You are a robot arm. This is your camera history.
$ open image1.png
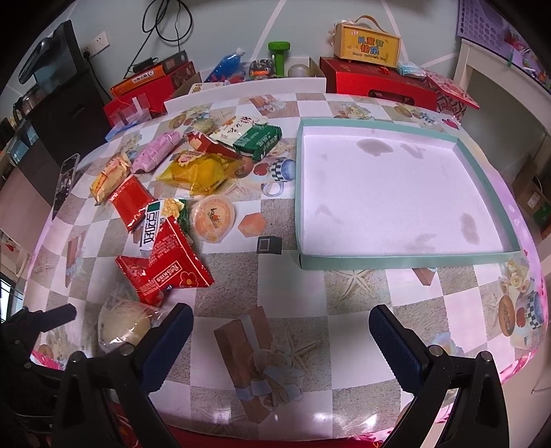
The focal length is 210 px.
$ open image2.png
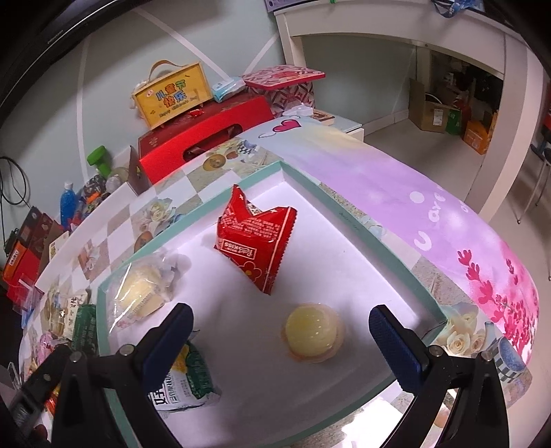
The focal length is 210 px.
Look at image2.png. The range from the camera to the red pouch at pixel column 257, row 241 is 6.2 in.
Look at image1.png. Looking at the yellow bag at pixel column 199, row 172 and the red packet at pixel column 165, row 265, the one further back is the yellow bag.
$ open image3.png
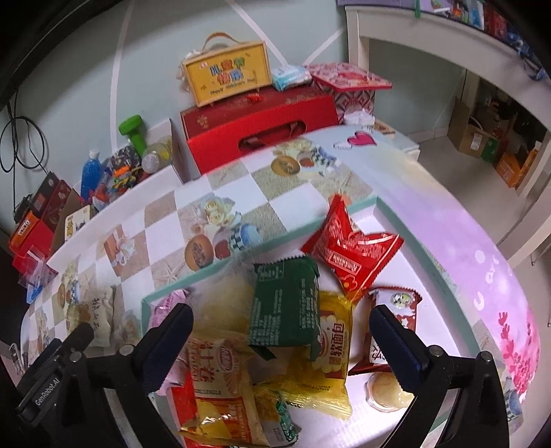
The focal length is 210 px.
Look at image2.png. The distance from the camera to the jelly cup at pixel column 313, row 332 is 5.1 in.
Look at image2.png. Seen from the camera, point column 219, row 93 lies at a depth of 17.3 in.
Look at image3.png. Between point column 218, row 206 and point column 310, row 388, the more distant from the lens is point column 218, row 206.
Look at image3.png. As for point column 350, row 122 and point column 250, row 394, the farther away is point column 350, row 122.
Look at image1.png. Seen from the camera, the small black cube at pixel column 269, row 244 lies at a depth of 8.3 in.
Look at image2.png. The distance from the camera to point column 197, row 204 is 10.8 in.
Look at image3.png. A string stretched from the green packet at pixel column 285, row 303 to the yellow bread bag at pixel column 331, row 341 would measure 1.6 in.
